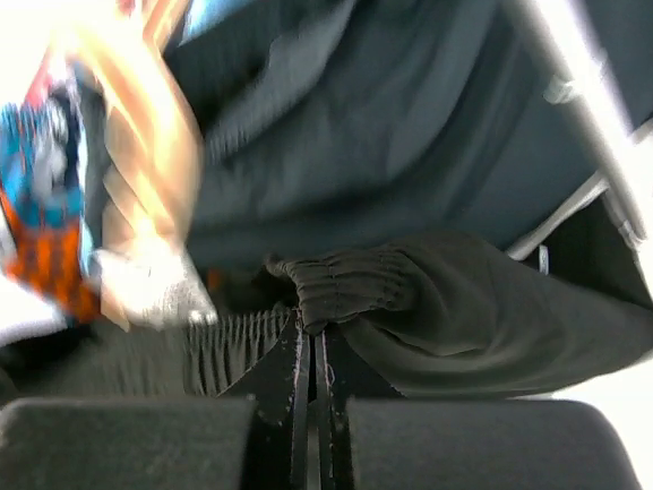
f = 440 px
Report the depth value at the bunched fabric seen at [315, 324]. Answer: 12.4 cm
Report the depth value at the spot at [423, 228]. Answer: 39.9 cm
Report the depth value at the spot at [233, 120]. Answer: 29.4 cm
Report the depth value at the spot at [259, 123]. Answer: 29.5 cm
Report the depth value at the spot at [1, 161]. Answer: 36.9 cm
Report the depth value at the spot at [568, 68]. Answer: 22.2 cm
